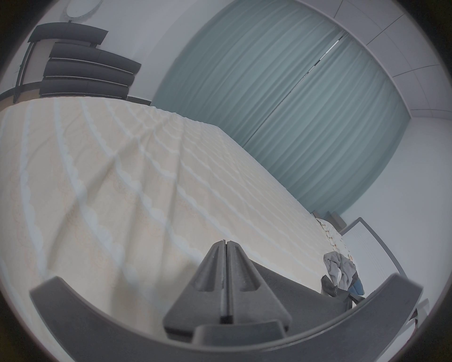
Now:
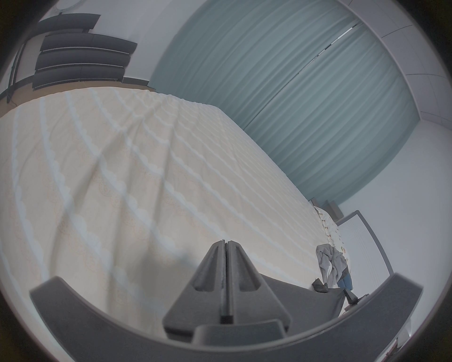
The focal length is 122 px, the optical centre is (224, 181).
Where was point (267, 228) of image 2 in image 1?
[274, 235]
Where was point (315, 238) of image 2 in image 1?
[321, 247]
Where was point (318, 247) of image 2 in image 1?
[325, 255]
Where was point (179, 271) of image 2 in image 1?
[194, 271]
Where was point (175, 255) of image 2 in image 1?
[189, 255]
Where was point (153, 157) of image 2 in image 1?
[165, 163]
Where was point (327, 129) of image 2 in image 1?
[322, 142]
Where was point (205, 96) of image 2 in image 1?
[205, 116]
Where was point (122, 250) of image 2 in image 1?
[134, 246]
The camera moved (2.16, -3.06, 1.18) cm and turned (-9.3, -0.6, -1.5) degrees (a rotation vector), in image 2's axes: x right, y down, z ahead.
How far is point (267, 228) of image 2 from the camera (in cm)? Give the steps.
Same point in image 1: (274, 235)
Lens distortion: too large to triangulate
Depth ≈ 33.4 cm
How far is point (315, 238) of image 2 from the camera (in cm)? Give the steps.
Same point in image 1: (321, 247)
Lens distortion: too large to triangulate
Depth ≈ 59.3 cm
